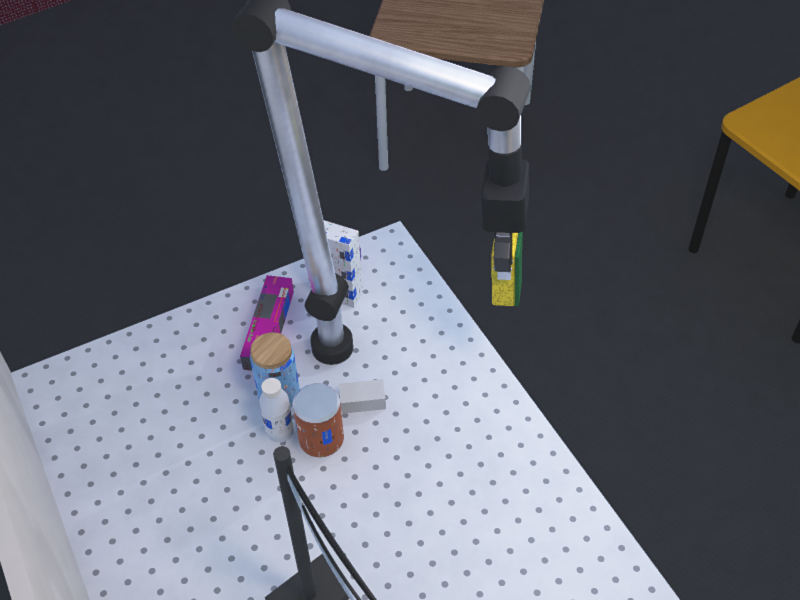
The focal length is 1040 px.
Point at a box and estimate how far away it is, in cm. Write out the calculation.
Position in the image: (268, 313)
Opposite edges: (252, 318), (281, 328)
Size in the image = √((281 - 252)² + (328 - 318)²) = 31 px
Physical size ≈ 5.4 cm
Distance = focal length · physical size / size in the image = 1040 · 5.4 / 31 = 181.2 cm
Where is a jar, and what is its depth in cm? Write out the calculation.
Position in the image: (274, 363)
Opposite edges: (253, 374), (295, 367)
Size in the image = √((295 - 253)² + (374 - 367)²) = 43 px
Physical size ≈ 6.6 cm
Distance = focal length · physical size / size in the image = 1040 · 6.6 / 43 = 159.6 cm
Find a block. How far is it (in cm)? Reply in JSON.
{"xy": [362, 396], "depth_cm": 171.3}
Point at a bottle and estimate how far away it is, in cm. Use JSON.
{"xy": [276, 411], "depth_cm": 162.7}
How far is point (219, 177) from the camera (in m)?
3.10
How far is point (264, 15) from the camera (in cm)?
127.8
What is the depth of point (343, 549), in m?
1.57
